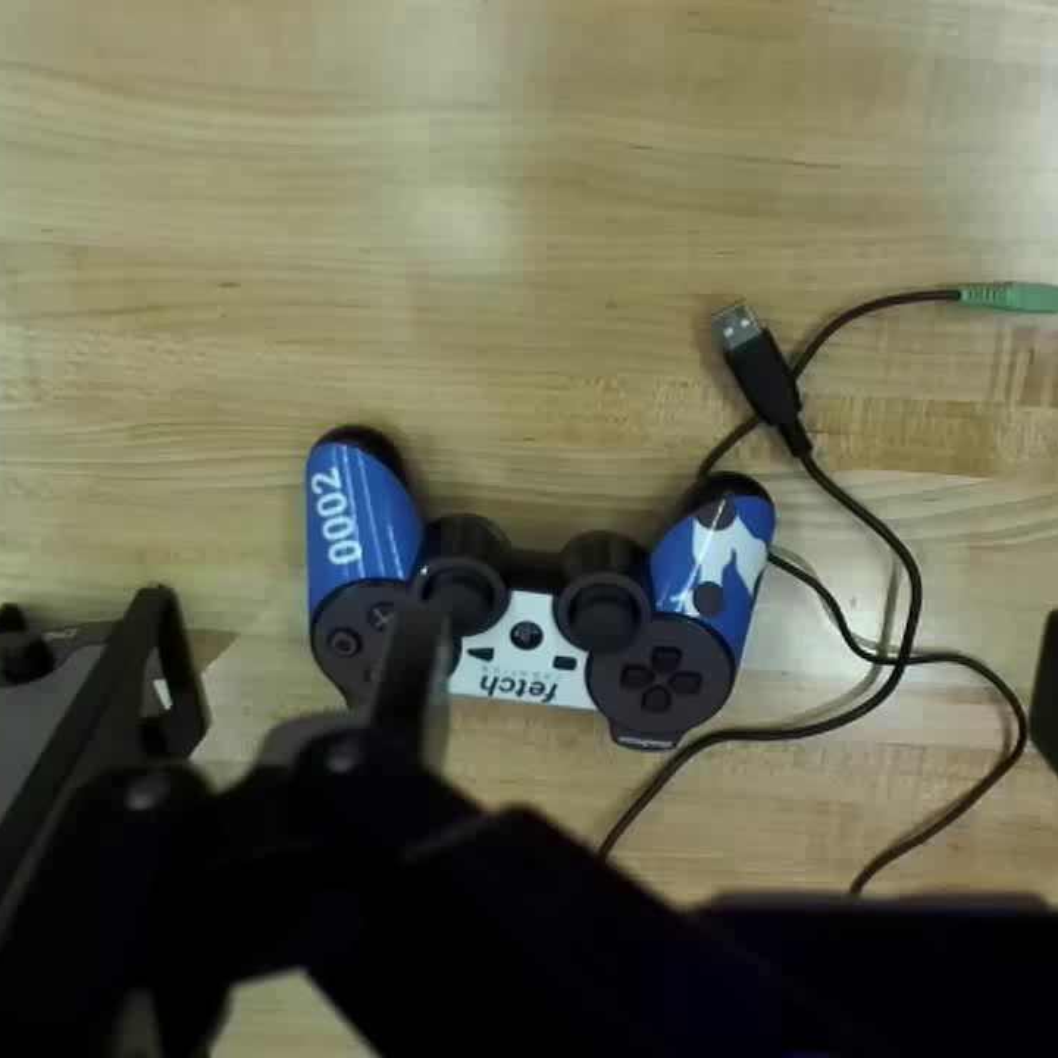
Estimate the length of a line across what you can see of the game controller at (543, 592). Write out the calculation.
Actual span ≈ 14.0 cm
Opposite edges: (307, 563), (750, 619)
Span in pixels = √((750 - 307)² + (619 - 563)²) = 447 px
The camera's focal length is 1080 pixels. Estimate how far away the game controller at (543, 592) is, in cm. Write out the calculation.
Depth = focal length · actual span / span in pixels = 1080 · 14.0 / 447 = 33.8 cm
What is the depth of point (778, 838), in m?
0.426
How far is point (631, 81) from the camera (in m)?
0.330
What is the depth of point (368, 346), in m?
0.356
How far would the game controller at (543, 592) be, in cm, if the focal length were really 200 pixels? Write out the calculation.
Depth = focal length · actual span / span in pixels = 200 · 14.0 / 447 = 6.3 cm
